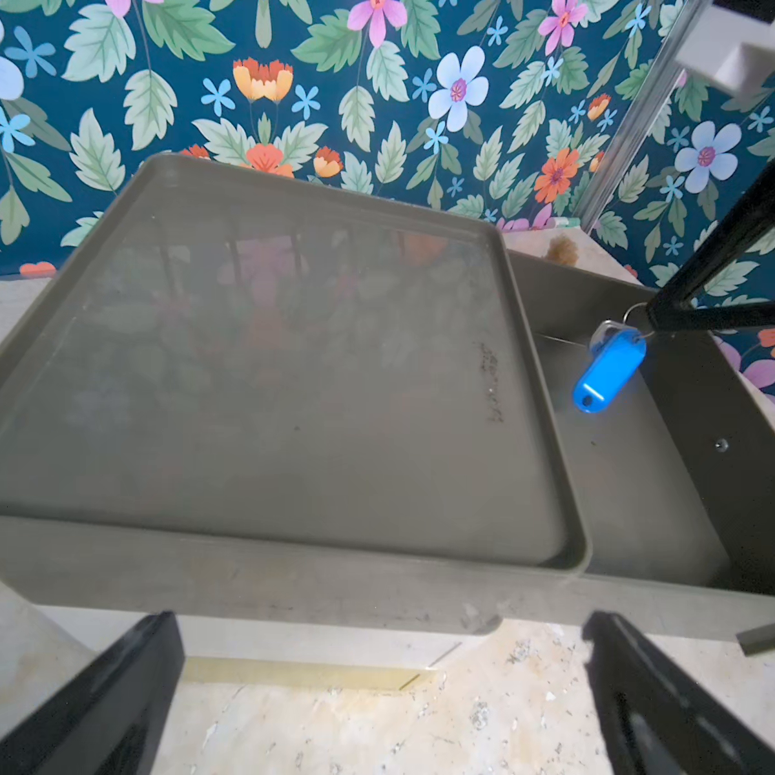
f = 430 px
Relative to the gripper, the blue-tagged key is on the right.
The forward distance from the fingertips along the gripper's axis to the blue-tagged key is 16.2 centimeters.
